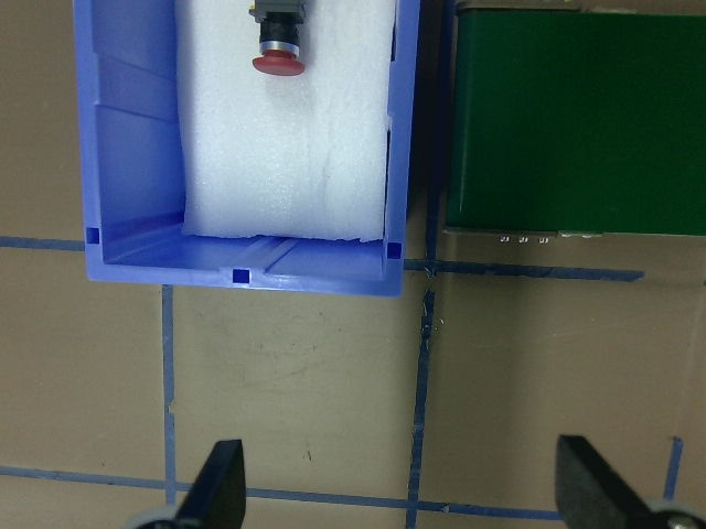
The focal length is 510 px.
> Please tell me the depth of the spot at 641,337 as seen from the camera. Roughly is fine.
Around 18 inches.
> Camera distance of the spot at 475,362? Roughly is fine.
Around 18 inches.
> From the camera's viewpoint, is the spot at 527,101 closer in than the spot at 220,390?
Yes.
